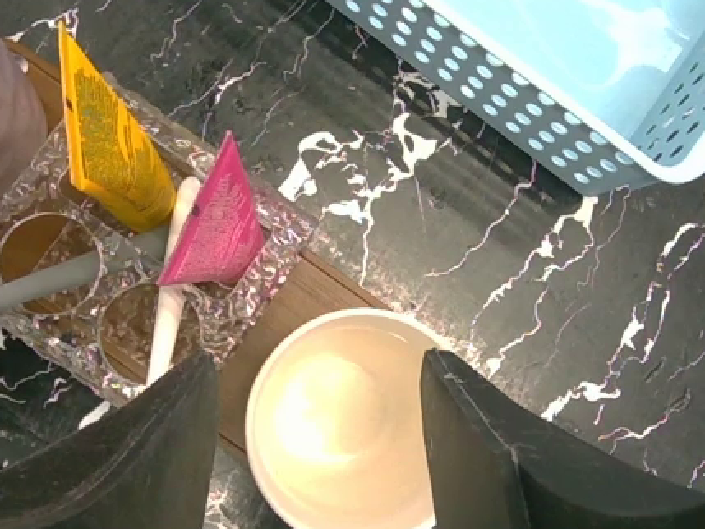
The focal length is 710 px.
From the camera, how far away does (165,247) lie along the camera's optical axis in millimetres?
265

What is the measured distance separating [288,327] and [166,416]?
0.24 metres

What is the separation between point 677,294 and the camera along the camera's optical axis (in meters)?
0.40

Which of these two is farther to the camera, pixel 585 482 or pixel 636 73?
pixel 636 73

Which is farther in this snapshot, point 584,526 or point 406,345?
point 406,345

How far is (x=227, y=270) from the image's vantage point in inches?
9.60

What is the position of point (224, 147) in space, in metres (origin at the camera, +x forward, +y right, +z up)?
(0.200, -0.036, 0.033)

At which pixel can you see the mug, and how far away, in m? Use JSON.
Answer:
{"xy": [349, 427], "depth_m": 0.241}

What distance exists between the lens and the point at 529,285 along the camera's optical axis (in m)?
0.39

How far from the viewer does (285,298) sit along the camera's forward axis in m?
0.34

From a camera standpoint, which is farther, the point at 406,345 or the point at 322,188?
the point at 322,188

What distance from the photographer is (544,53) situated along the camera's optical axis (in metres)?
0.40

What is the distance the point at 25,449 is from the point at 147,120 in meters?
0.19

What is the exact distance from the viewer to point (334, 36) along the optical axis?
1.281 feet

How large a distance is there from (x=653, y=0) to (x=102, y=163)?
34.0 cm

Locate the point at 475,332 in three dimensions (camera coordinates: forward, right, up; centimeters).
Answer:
(38.2, 6.5, -3.6)

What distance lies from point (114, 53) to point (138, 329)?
18.4 centimetres

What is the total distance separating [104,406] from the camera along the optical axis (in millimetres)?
354
